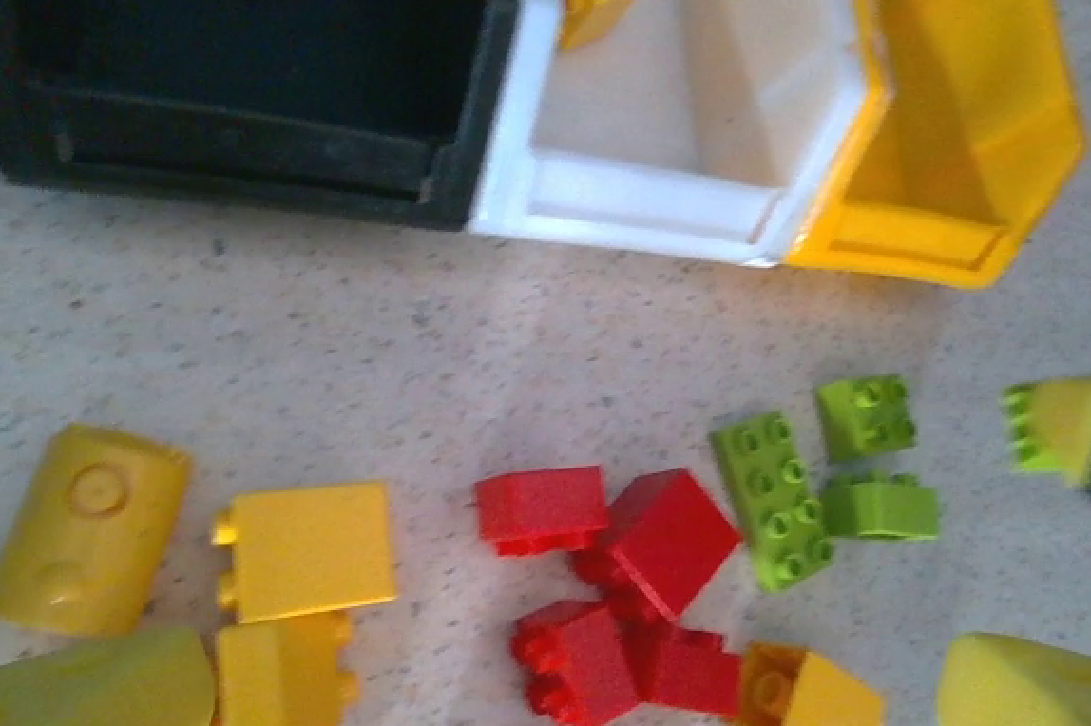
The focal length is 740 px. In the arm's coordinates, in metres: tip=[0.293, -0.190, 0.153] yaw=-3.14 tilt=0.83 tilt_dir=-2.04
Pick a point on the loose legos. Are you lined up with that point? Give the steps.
Loose legos: at (647, 540)
Where the gripper would land if lowered vertically: (356, 619)
Offset right in the picture ~ 0.081 m
Offset up in the picture ~ 0.024 m
Picture right, in the arm's axes = (cos(yaw), sin(yaw)) = (cos(-3.14), sin(-3.14)) = (-1.000, -0.002)
Picture up, in the arm's axes = (-sin(yaw), cos(yaw)) = (0.002, -1.000)
Move = offset right * picture right + offset up * picture up = 0.081 * (-1.000, -0.002) + 0.024 * (0.002, -1.000) = (-0.081, -0.024) m
Goal = tip + move = (0.293, -0.190) + (-0.081, -0.024) = (0.212, -0.214) m
Distance to move = sqrt((-0.081)**2 + (-0.024)**2) = 0.084 m
Lined up (within 0.02 m)? 0.084 >= 0.02, so no
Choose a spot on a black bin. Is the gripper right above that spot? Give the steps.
Black bin: at (236, 38)
Where the gripper would land if lowered vertically: (356, 619)
Offset right in the picture ~ -0.053 m
Offset up in the picture ~ 0.178 m
Picture right, in the arm's axes = (cos(yaw), sin(yaw)) = (cos(-3.14), sin(-3.14)) = (-1.000, -0.002)
Picture up, in the arm's axes = (-sin(yaw), cos(yaw)) = (0.002, -1.000)
Move = offset right * picture right + offset up * picture up = -0.053 * (-1.000, -0.002) + 0.178 * (0.002, -1.000) = (0.053, -0.178) m
Goal = tip + move = (0.293, -0.190) + (0.053, -0.178) = (0.346, -0.368) m
Distance to move = sqrt(0.053**2 + (-0.178)**2) = 0.186 m
Lined up (within 0.02 m)? 0.186 >= 0.02, so no
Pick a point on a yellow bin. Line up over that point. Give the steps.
Yellow bin: at (960, 114)
Where the gripper would land if lowered vertically: (356, 619)
Offset right in the picture ~ 0.244 m
Offset up in the picture ~ 0.218 m
Picture right, in the arm's axes = (cos(yaw), sin(yaw)) = (cos(-3.14), sin(-3.14)) = (-1.000, -0.002)
Picture up, in the arm's axes = (-sin(yaw), cos(yaw)) = (0.002, -1.000)
Move = offset right * picture right + offset up * picture up = 0.244 * (-1.000, -0.002) + 0.218 * (0.002, -1.000) = (-0.244, -0.218) m
Goal = tip + move = (0.293, -0.190) + (-0.244, -0.218) = (0.049, -0.408) m
Distance to move = sqrt((-0.244)**2 + (-0.218)**2) = 0.327 m
Already lined up (within 0.02 m)? 0.327 >= 0.02, so no
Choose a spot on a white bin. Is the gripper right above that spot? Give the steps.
White bin: at (637, 210)
Where the gripper would land if lowered vertically: (356, 619)
Offset right in the picture ~ 0.074 m
Offset up in the picture ~ 0.130 m
Picture right, in the arm's axes = (cos(yaw), sin(yaw)) = (cos(-3.14), sin(-3.14)) = (-1.000, -0.002)
Picture up, in the arm's axes = (-sin(yaw), cos(yaw)) = (0.002, -1.000)
Move = offset right * picture right + offset up * picture up = 0.074 * (-1.000, -0.002) + 0.130 * (0.002, -1.000) = (-0.074, -0.130) m
Goal = tip + move = (0.293, -0.190) + (-0.074, -0.130) = (0.219, -0.320) m
Distance to move = sqrt((-0.074)**2 + (-0.130)**2) = 0.150 m
Lined up (within 0.02 m)? 0.150 >= 0.02, so no
